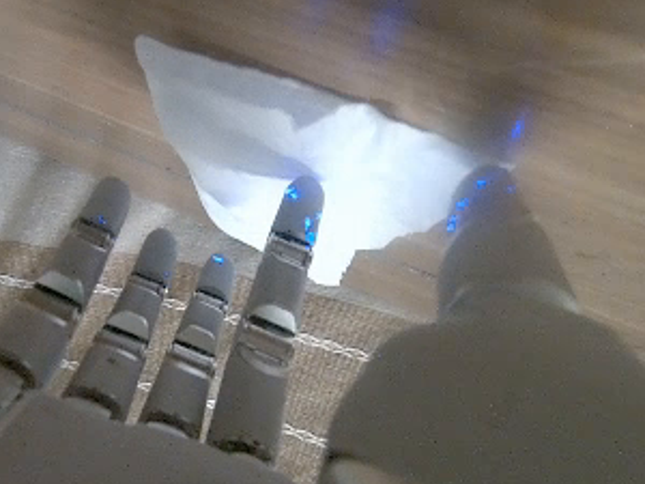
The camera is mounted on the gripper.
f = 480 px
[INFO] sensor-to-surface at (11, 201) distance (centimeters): 62.8
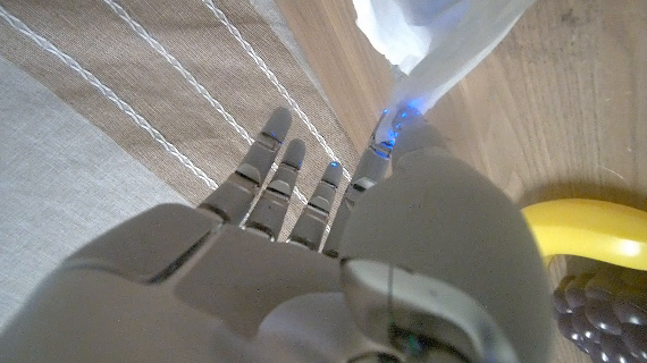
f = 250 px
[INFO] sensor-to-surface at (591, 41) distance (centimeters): 12.5
